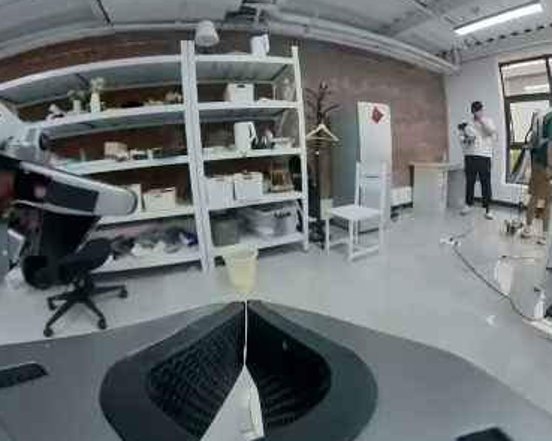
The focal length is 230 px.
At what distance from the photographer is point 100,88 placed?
1367mm

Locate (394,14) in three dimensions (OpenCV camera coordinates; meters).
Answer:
(1.781, -2.793, 2.265)

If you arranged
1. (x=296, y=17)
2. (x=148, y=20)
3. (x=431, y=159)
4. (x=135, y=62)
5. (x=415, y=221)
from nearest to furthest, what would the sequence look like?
1. (x=135, y=62)
2. (x=148, y=20)
3. (x=296, y=17)
4. (x=415, y=221)
5. (x=431, y=159)

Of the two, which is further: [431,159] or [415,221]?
[431,159]

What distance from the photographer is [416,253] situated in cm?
211.3

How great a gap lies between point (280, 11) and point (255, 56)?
135.1 cm

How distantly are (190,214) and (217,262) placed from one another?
0.686 m

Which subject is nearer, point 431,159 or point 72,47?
point 72,47

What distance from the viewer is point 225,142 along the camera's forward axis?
213.1 centimetres

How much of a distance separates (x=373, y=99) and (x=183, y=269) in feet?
11.325

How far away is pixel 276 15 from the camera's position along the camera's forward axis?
1854 millimetres

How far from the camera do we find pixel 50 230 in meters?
0.150

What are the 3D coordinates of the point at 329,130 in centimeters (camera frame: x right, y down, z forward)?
(72.6, -115.6, 280.1)

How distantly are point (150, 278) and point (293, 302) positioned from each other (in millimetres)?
1251

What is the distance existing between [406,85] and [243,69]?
119.84 inches

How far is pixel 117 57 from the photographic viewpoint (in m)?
1.691

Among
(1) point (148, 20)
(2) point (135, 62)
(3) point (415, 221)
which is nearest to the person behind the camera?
(2) point (135, 62)

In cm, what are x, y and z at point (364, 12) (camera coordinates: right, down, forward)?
(132.1, -276.8, 228.2)

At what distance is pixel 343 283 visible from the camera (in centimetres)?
174.0

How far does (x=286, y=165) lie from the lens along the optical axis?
242.5 centimetres

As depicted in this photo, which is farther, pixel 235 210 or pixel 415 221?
pixel 415 221

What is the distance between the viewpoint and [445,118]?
3.864 metres

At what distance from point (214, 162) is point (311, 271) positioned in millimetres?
1484
